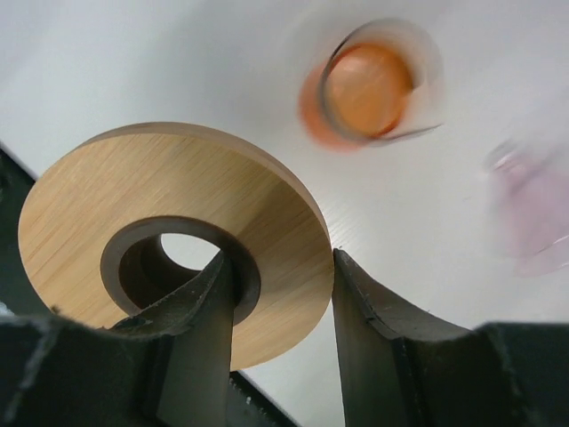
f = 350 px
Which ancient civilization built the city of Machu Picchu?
The Inca

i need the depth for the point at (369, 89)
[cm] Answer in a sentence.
The distance between the lens and the point at (369, 89) is 22.2 cm.

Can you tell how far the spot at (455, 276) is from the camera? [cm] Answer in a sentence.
Measured from the camera, the spot at (455, 276) is 37.6 cm away.

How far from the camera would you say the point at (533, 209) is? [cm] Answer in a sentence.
Relative to the camera, the point at (533, 209) sits at a depth of 35.8 cm.

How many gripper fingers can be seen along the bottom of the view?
There are two gripper fingers.

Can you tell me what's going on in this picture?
Dark gripper fingers hold a pale, flat piece with a round hole in it above a white surface, where a clear item with an orange part and a blurry pink object are sitting.

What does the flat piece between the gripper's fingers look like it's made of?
It looks like it's made of light-coloured wood.

